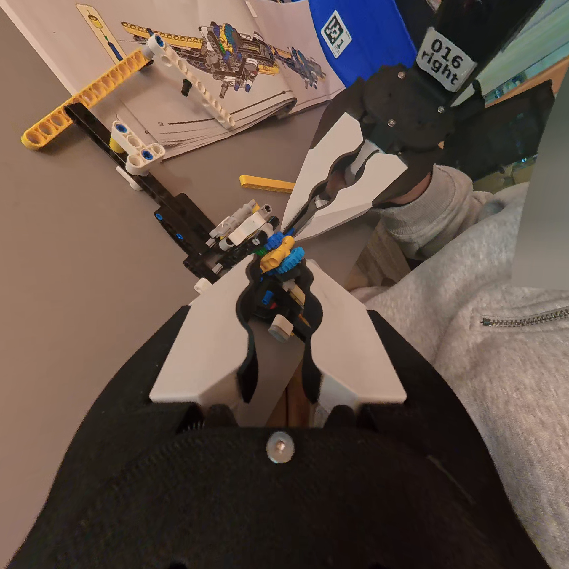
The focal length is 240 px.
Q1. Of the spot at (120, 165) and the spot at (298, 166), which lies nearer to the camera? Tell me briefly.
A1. Closer: the spot at (120, 165)

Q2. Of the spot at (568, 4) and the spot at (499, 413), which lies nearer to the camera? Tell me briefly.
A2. Closer: the spot at (499, 413)

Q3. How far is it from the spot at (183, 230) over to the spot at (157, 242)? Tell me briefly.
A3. Estimated: 0.8 inches.

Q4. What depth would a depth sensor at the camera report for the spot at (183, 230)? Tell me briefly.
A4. Looks like 6.0 inches.

